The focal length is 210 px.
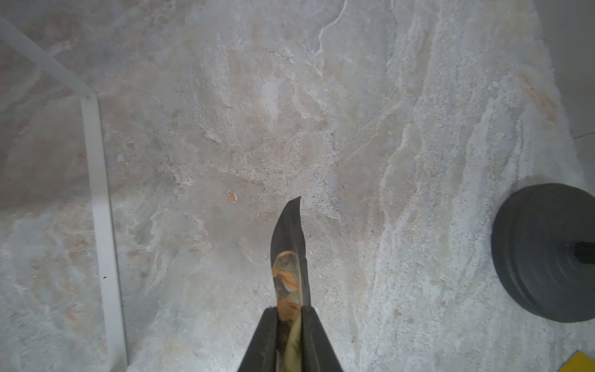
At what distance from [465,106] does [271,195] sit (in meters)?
0.206

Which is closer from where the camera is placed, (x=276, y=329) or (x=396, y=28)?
(x=276, y=329)

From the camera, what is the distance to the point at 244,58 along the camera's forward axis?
0.623 ft

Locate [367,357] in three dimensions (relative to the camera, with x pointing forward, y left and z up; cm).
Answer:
(16.9, -6.4, -12.1)

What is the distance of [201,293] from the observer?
0.539ft

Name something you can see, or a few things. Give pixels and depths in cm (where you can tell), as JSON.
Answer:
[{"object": "shelf", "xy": [96, 180], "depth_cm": 16.7}, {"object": "tea bag", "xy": [287, 237]}]

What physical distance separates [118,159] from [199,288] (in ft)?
0.390

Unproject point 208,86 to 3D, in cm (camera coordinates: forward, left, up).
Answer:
(18.4, 7.1, 9.2)

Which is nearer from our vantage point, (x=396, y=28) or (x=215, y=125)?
(x=215, y=125)

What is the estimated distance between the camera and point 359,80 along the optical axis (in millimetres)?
197

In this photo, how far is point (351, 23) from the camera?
203 millimetres

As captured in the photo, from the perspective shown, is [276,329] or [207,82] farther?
[207,82]

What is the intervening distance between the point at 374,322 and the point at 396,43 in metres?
0.243

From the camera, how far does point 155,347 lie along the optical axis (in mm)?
157

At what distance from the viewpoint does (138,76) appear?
0.180 metres

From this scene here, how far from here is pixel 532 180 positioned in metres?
0.199

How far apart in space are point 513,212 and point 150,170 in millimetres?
309

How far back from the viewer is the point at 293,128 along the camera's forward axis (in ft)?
0.610
